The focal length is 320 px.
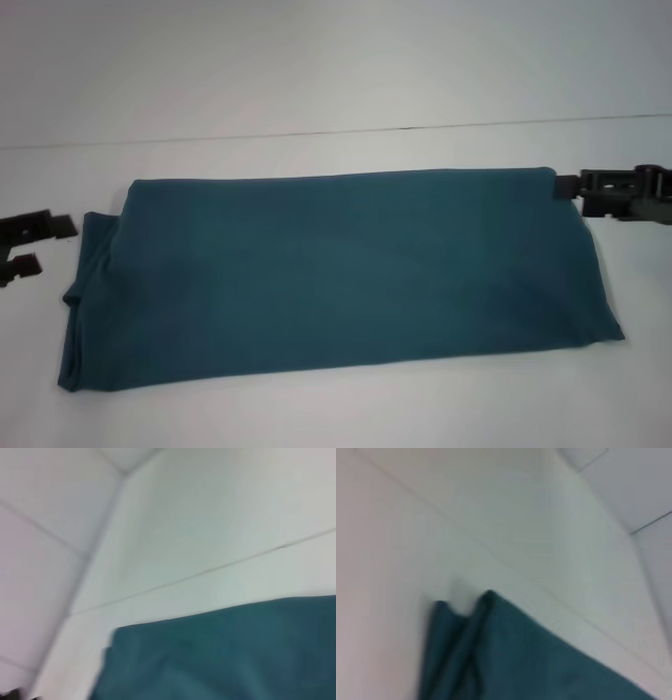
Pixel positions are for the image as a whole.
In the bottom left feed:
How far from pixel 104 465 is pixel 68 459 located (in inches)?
5.34

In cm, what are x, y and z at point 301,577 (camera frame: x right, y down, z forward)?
(15.4, 0.2, 37.7)

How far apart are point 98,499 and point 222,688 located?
3.013ft

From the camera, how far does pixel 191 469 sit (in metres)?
0.765

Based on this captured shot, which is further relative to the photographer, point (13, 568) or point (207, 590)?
point (13, 568)

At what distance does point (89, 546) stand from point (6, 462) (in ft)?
1.111

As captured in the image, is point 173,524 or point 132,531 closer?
point 173,524

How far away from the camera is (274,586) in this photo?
0.400m

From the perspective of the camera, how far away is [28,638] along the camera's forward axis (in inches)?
35.16

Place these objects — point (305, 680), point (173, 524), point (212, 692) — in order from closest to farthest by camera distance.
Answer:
1. point (305, 680)
2. point (212, 692)
3. point (173, 524)

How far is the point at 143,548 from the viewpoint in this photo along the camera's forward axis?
74.1 cm

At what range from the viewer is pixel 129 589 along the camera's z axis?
27.11 inches

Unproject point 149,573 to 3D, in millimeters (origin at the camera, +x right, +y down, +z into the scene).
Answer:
(-44, -5, 658)

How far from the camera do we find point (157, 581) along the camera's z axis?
0.617 metres

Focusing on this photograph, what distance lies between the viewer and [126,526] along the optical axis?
0.895 m

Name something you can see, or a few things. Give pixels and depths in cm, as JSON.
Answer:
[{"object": "shirt", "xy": [236, 653], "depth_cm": 38.7}]

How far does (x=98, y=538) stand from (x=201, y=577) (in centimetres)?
59.6

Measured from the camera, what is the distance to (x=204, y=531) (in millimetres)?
586
